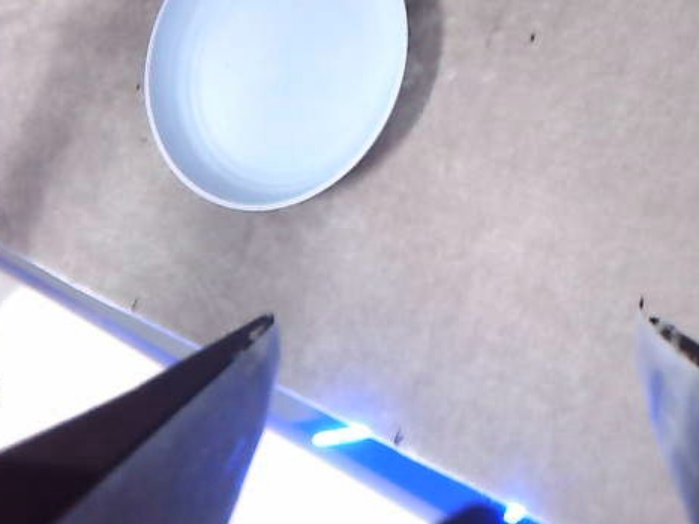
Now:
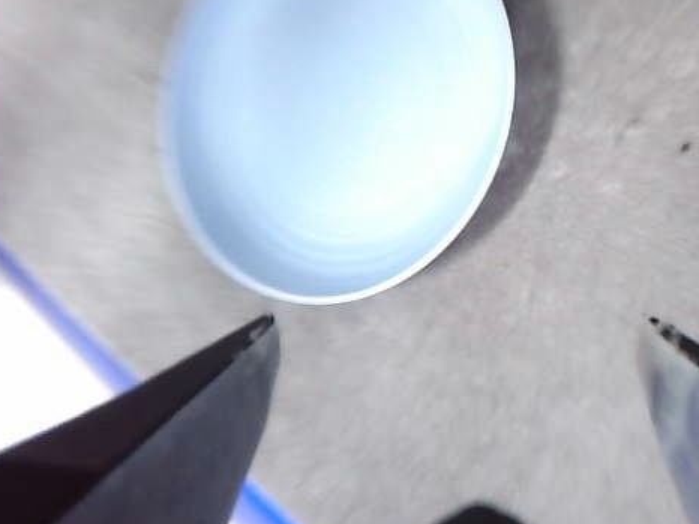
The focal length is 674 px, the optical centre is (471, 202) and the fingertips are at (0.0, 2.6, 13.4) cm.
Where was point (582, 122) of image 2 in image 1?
[461, 38]
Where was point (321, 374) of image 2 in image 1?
[301, 271]
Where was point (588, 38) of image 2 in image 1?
out of view
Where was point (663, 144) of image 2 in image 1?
[518, 39]
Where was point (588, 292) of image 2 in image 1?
[486, 153]
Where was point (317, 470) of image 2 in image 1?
[308, 343]
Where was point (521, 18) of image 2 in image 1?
out of view
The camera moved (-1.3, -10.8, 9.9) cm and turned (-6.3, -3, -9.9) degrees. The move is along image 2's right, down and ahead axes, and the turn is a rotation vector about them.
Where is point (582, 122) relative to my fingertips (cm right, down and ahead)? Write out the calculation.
In image 1: (461, 38)
Lens distortion: small
Corrected for the turn = (461, 38) rotated by (6.3, 3, 9.9) degrees = (532, -39)
Disparity in y = -39 - 122 = -161 px
Pixels from centre = -39 - 202 = -241 px
Depth = (focal length * move down - pixels from centre * move ahead) / disparity = (674 * (-10.8) - (-241) * 9.9) / (-161) = (-7279.2 - (-2385.9)) / (-161) = -4893.3 / (-161) = 30.4 cm
Right of the camera = (x - centre x) * depth / focal length = (582 - 471) * 30.4 / 674 = 5.0 cm
Down from the camera = (y - centre y) * depth / focal length = (122 - 202) * 30.4 / 674 = -3.6 cm
From the fingertips = (right, down, depth) - fingertips = (5.0, -3.6, 30.4) - (0.0, 2.6, 13.4) = (5.0, -6.2, 17.0) cm
Would closing now pinch that exact spot? no
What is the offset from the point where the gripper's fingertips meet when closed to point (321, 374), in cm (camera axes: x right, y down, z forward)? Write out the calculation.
In image 1: (301, 271)
Lens distortion: small
Corrected for the turn = (301, 271) rotated by (6.3, 3, 9.9) degrees = (336, 170)
Disparity in y = 170 - 374 = -204 px
Pixels from centre = 170 - 202 = -32 px
Depth = (focal length * move down - pixels from centre * move ahead) / disparity = (674 * (-10.8) - (-32) * 9.9) / (-204) = (-7279.2 - (-316.8)) / (-204) = -6962.4 / (-204) = 34.1 cm
Right of the camera = (x - centre x) * depth / focal length = (321 - 471) * 34.1 / 674 = -7.6 cm
Down from the camera = (y - centre y) * depth / focal length = (374 - 202) * 34.1 / 674 = 8.7 cm
From the fingertips = (right, down, depth) - fingertips = (-7.6, 8.7, 34.1) - (0.0, 2.6, 13.4) = (-7.6, 6.1, 20.7) cm
Would closing now pinch that exact spot? no
